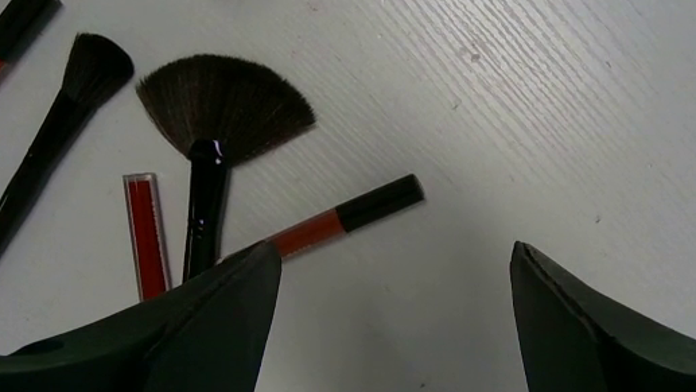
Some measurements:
If the gripper moves left in the camera's view, relative to the fan brush located at x=225, y=108 is it heading away from it or toward it?
toward it
If the two vertical halves of the frame changed places, would the fan brush located at x=225, y=108 be found to the left of the centre line?
no
